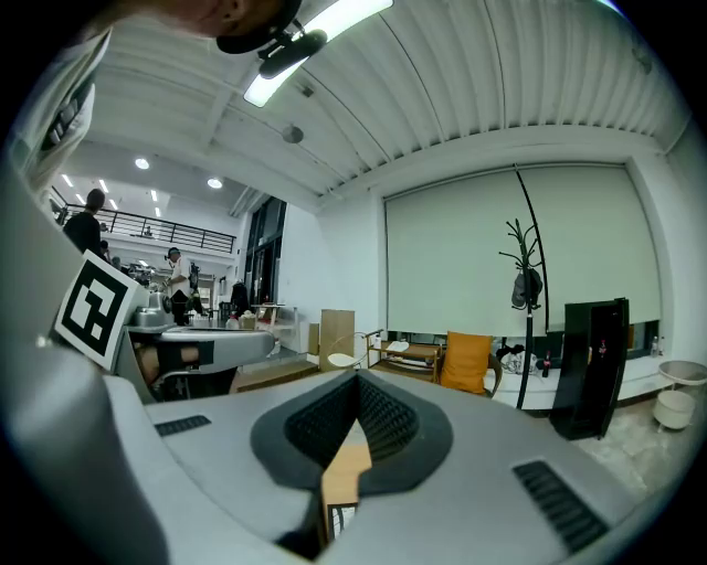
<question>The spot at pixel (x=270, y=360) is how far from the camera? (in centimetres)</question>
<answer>206 cm</answer>
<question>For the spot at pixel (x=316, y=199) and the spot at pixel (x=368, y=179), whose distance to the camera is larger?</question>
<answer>The spot at pixel (x=316, y=199)</answer>
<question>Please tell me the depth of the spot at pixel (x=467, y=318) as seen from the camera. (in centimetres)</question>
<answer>151 cm</answer>
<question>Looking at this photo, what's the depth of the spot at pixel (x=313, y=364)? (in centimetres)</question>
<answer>226 cm</answer>
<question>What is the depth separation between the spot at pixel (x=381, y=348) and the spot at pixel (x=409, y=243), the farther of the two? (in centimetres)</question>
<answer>43 cm</answer>
